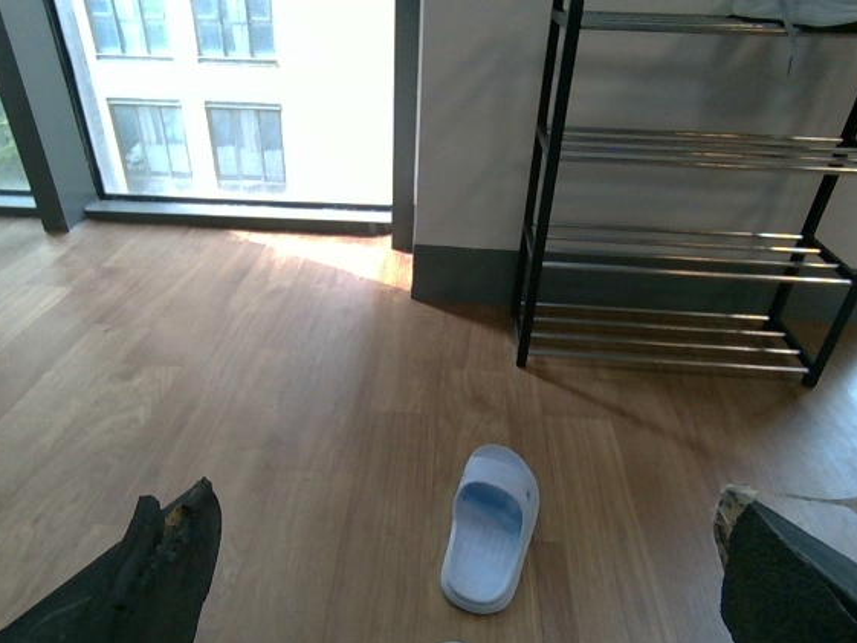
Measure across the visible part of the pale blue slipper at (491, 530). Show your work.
Real size ≈ 9.3 cm
Edge pixels: (452, 519), (528, 541)
Apparent size = √((528 − 452)² + (541 − 519)²) = 79 px
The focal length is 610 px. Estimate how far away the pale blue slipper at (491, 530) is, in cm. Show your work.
Depth = focal length × real size / apparent size = 610 × 9.3 / 79 = 71.8 cm
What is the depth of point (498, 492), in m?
0.752
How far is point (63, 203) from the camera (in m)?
1.566
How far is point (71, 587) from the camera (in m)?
0.072
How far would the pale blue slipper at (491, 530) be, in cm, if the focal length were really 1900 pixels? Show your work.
Depth = focal length × real size / apparent size = 1900 × 9.3 / 79 = 223.7 cm
